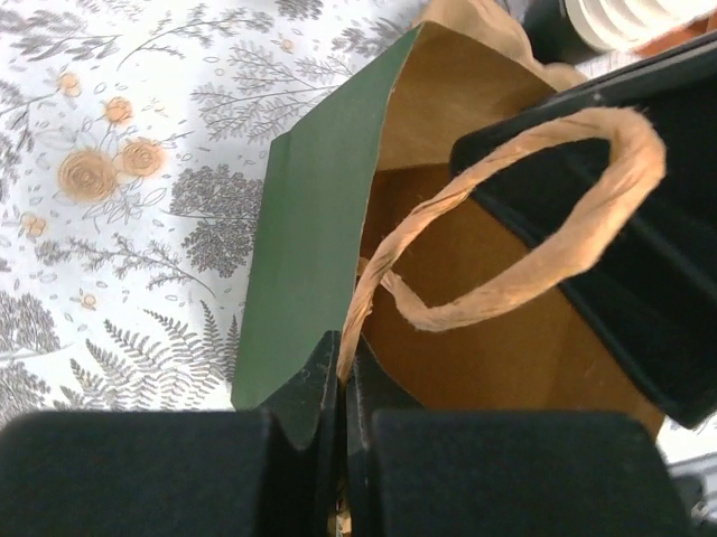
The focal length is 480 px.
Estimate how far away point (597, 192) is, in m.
0.09
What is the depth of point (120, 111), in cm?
36.6
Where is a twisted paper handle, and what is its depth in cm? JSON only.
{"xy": [573, 129], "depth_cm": 9.2}
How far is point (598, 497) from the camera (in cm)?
3.0
